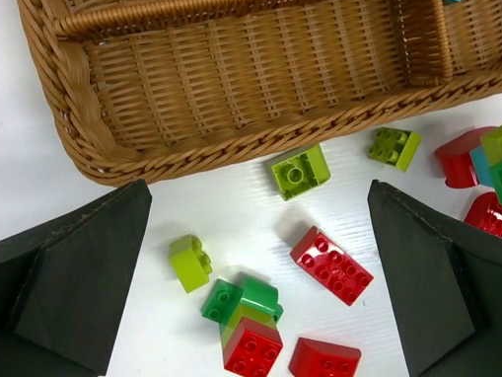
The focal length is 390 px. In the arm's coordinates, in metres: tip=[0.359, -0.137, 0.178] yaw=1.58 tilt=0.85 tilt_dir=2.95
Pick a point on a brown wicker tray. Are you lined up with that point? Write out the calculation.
Brown wicker tray: pixel (251, 138)
Going straight down, the gripper lands at: (227, 161)
Error right in the image ≈ 0.017 m
Error up in the image ≈ 0.015 m
Image right, in the arm's axes = (cos(yaw), sin(yaw)) = (cos(1.58), sin(1.58)) = (-0.009, 1.000)
Image up, in the arm's axes = (-sin(yaw), cos(yaw)) = (-1.000, -0.009)
Move = error right × image right + error up × image up = 0.017 × (-0.009, 1.000) + 0.015 × (-1.000, -0.009) = (-0.015, 0.017) m
Target = tip + move = (0.359, -0.137) + (-0.015, 0.017) = (0.344, -0.120) m
Length of the move = √((-0.015)² + 0.017²) = 0.023 m
Lined up (within 0.02 m)? 0.023 ≥ 0.02, so no
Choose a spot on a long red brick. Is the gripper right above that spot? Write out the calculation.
Long red brick: pixel (331, 263)
Going straight down, the gripper lands at: (227, 161)
Error right in the image ≈ 0.085 m
Error up in the image ≈ -0.087 m
Image right, in the arm's axes = (cos(yaw), sin(yaw)) = (cos(1.58), sin(1.58)) = (-0.009, 1.000)
Image up, in the arm's axes = (-sin(yaw), cos(yaw)) = (-1.000, -0.009)
Move = error right × image right + error up × image up = 0.085 × (-0.009, 1.000) + (-0.087) × (-1.000, -0.009) = (0.086, 0.086) m
Target = tip + move = (0.359, -0.137) + (0.086, 0.086) = (0.445, -0.051) m
Length of the move = √(0.086² + 0.086²) = 0.122 m
Lined up (within 0.02 m)? 0.122 ≥ 0.02, so no
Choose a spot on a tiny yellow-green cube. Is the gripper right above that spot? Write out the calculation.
Tiny yellow-green cube: pixel (191, 263)
Going straight down, the gripper lands at: (227, 161)
Error right in the image ≈ -0.024 m
Error up in the image ≈ -0.080 m
Image right, in the arm's axes = (cos(yaw), sin(yaw)) = (cos(1.58), sin(1.58)) = (-0.009, 1.000)
Image up, in the arm's axes = (-sin(yaw), cos(yaw)) = (-1.000, -0.009)
Move = error right × image right + error up × image up = -0.024 × (-0.009, 1.000) + (-0.080) × (-1.000, -0.009) = (0.080, -0.023) m
Target = tip + move = (0.359, -0.137) + (0.080, -0.023) = (0.439, -0.160) m
Length of the move = √(0.080² + (-0.023)²) = 0.083 m
Lined up (within 0.02 m)? 0.083 ≥ 0.02, so no
